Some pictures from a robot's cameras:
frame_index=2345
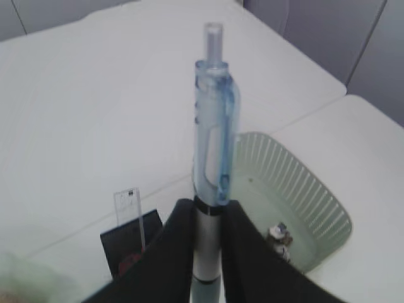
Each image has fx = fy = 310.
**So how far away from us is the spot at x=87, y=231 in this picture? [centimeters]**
48.2 cm.

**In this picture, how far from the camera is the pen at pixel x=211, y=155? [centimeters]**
10.7 cm.

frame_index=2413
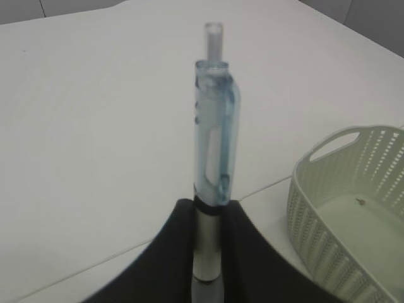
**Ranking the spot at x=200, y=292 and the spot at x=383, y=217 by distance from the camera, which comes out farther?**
The spot at x=383, y=217.

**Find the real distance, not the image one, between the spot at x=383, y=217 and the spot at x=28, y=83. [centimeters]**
53.2 cm.

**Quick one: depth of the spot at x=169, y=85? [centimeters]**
51.1 cm.

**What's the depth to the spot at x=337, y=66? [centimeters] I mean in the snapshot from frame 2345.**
88.1 cm.

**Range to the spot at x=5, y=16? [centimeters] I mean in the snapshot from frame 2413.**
69.8 cm.

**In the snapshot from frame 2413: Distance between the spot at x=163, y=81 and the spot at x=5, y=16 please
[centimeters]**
45.0 cm.

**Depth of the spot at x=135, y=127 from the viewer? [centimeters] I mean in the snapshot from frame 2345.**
62.2 cm.

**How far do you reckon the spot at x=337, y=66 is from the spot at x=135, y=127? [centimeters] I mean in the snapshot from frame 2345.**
60.5 cm.

